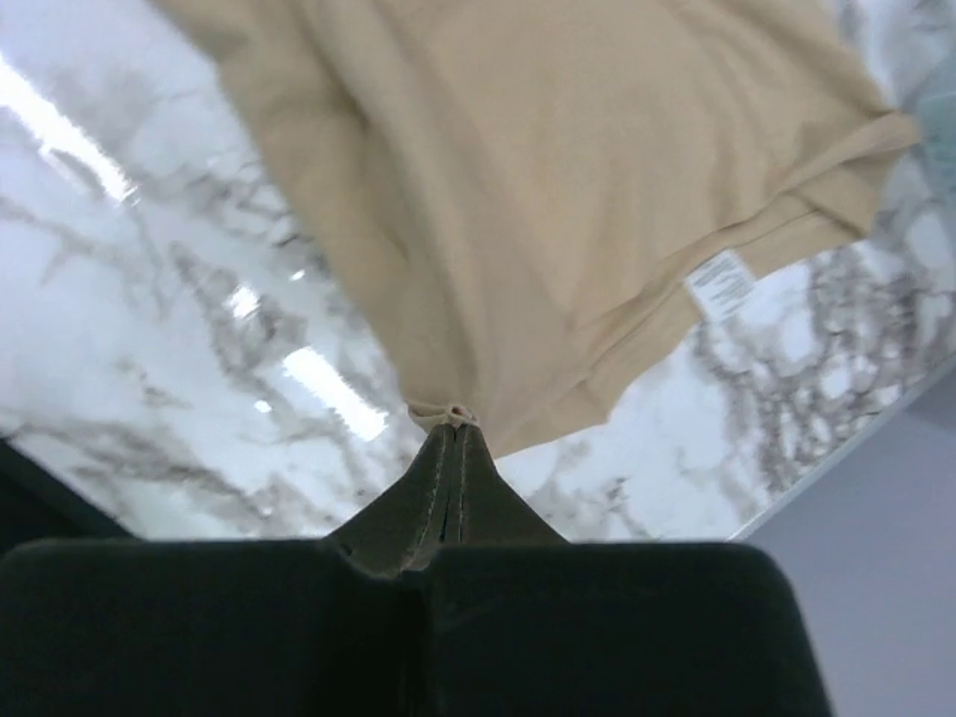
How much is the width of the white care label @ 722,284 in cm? About 3.3 cm.
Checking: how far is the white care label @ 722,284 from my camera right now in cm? About 30.1 cm.
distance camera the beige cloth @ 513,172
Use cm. About 26.4 cm.
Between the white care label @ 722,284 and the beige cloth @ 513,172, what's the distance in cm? About 12.5 cm.
